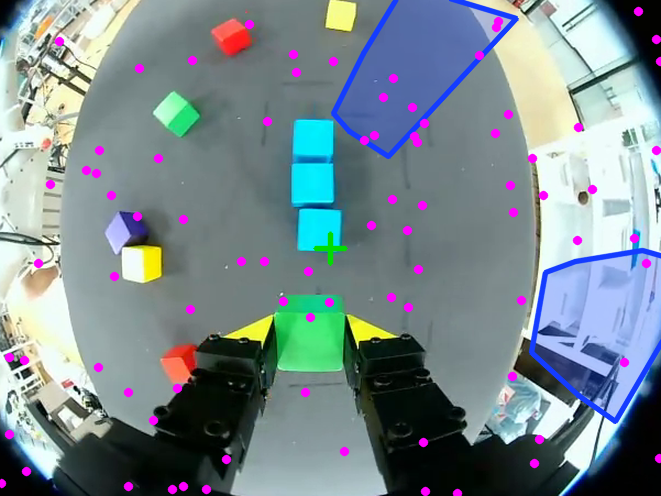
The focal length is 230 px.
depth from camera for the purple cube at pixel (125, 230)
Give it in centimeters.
14.9 cm
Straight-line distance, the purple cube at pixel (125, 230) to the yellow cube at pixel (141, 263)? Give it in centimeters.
3.7 cm
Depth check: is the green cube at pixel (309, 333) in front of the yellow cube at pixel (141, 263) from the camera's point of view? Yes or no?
Yes
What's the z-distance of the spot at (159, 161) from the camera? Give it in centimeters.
17.6 cm
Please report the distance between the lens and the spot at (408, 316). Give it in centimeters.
21.2 cm
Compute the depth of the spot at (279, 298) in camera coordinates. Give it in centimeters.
19.8 cm
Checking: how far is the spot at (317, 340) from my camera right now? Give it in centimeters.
9.6 cm
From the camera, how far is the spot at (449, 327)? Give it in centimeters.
21.9 cm
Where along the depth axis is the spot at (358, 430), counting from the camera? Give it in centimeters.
22.2 cm
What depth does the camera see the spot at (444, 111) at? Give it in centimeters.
19.8 cm
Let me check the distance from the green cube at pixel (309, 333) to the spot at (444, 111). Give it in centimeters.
24.9 cm
